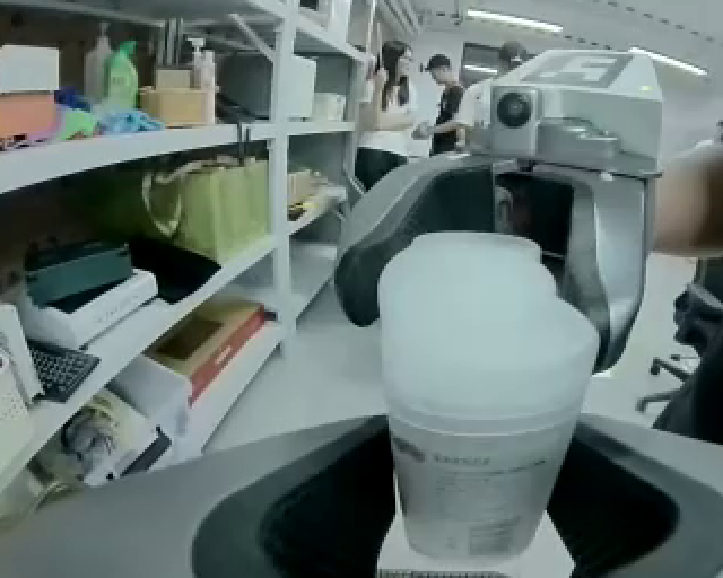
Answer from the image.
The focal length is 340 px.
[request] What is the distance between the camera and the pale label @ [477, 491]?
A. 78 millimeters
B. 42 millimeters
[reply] A
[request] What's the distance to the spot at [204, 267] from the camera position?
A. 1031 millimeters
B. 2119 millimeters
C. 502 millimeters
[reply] A
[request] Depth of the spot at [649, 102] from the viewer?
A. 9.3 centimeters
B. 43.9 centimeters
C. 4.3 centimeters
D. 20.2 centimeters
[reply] A
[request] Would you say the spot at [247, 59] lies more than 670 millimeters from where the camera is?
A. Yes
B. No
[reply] A
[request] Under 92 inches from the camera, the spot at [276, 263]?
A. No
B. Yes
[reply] B
